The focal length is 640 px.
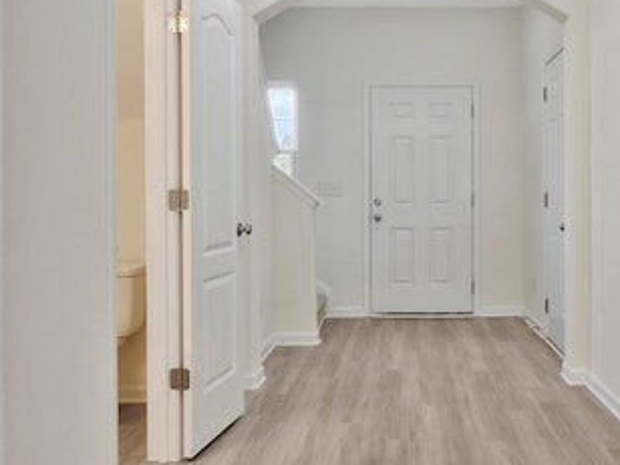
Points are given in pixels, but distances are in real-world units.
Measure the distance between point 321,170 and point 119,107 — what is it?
2.46m

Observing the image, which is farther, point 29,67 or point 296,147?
point 296,147

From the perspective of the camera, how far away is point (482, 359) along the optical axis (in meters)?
4.34

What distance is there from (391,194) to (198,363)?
128 inches

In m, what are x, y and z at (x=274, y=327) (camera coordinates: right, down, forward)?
(-0.23, 0.69, 4.95)

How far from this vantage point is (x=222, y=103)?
3.21m

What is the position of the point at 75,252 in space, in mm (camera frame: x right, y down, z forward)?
(-676, 50, 2036)

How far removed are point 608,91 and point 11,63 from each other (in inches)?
108

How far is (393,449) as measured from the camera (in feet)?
9.56

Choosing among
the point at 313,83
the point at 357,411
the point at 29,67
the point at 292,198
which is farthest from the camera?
the point at 313,83

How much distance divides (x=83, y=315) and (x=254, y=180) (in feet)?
6.39

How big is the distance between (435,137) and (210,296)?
3.32m

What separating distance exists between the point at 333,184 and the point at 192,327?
320cm

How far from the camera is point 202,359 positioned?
9.89 ft

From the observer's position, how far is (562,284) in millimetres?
4255

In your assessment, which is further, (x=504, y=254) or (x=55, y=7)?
(x=504, y=254)

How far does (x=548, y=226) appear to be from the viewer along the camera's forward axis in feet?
15.4

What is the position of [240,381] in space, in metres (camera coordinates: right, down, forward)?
(-0.33, 0.76, 3.47)

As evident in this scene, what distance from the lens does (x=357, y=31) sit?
5.77 m

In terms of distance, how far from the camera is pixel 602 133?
128 inches

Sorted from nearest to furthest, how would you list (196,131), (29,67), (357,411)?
1. (29,67)
2. (196,131)
3. (357,411)

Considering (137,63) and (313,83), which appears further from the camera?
(313,83)

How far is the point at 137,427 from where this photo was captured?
3.43 metres
